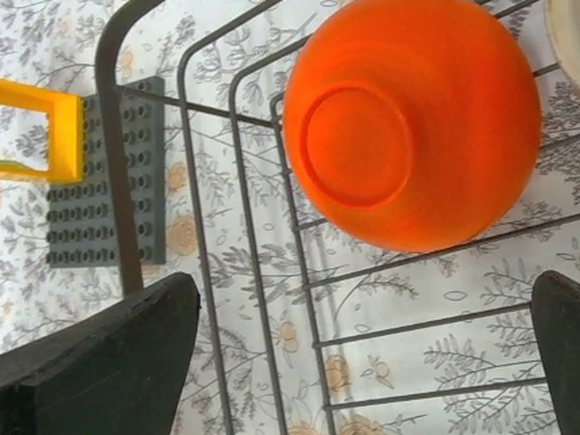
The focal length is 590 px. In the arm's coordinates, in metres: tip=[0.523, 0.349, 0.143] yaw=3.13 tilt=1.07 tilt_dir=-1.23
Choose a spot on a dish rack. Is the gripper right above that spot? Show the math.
Dish rack: pixel (320, 282)
Spot straight below the gripper: (530, 278)
Error right in the image ≈ -0.116 m
Error up in the image ≈ -0.002 m
Image right, in the arm's axes = (cos(yaw), sin(yaw)) = (cos(3.13), sin(3.13)) = (-1.000, 0.012)
Image up, in the arm's axes = (-sin(yaw), cos(yaw)) = (-0.012, -1.000)
Move = error right × image right + error up × image up = -0.116 × (-1.000, 0.012) + (-0.002) × (-0.012, -1.000) = (0.116, 0.001) m
Target = tip + move = (0.523, 0.349) + (0.116, 0.001) = (0.639, 0.350) m
Length of the move = √(0.116² + 0.001²) = 0.116 m
Lined up (within 0.02 m)? 0.116 ≥ 0.02, so no
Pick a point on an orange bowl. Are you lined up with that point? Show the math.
Orange bowl: pixel (411, 106)
Spot straight below the gripper: (530, 278)
Error right in the image ≈ -0.012 m
Error up in the image ≈ 0.060 m
Image right, in the arm's axes = (cos(yaw), sin(yaw)) = (cos(3.13), sin(3.13)) = (-1.000, 0.012)
Image up, in the arm's axes = (-sin(yaw), cos(yaw)) = (-0.012, -1.000)
Move = error right × image right + error up × image up = -0.012 × (-1.000, 0.012) + 0.060 × (-0.012, -1.000) = (0.011, -0.060) m
Target = tip + move = (0.523, 0.349) + (0.011, -0.060) = (0.534, 0.289) m
Length of the move = √(0.011² + (-0.060)²) = 0.061 m
Lined up (within 0.02 m)? 0.061 ≥ 0.02, so no
